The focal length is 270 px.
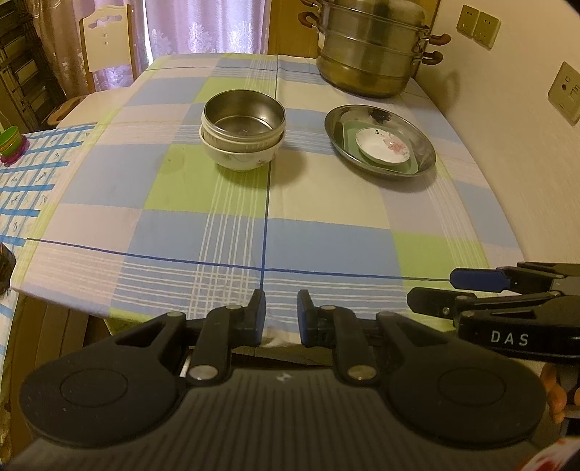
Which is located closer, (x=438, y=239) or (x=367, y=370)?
(x=367, y=370)

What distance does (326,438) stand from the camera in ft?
0.131

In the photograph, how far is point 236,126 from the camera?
396 millimetres

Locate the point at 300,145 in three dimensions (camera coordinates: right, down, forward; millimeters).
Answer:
(30, -149, 456)

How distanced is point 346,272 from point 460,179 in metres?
0.348

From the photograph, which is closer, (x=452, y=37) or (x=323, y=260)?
(x=323, y=260)

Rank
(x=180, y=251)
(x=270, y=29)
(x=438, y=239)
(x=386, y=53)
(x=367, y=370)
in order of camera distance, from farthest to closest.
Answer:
(x=270, y=29) > (x=386, y=53) > (x=438, y=239) > (x=180, y=251) > (x=367, y=370)

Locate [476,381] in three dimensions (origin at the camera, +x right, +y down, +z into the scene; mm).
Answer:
(49, 38, 47)

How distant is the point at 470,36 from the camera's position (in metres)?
0.433

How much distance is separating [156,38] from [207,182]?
163.1 centimetres

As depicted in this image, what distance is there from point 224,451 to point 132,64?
1.722 m

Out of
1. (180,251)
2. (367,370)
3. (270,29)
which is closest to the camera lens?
(367,370)

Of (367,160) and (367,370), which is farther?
(367,160)

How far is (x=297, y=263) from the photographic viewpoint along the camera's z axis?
1.069 ft

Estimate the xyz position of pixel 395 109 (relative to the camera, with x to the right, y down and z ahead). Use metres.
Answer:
(0.281, -0.302, 0.586)

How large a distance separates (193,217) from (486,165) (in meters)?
0.613

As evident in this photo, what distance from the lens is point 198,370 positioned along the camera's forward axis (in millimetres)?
60

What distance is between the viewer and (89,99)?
116.3 centimetres

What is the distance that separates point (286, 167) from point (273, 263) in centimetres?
17.0

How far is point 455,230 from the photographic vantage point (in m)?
0.375

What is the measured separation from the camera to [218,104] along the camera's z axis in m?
0.367

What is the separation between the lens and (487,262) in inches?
13.55

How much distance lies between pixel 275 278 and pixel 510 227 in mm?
473
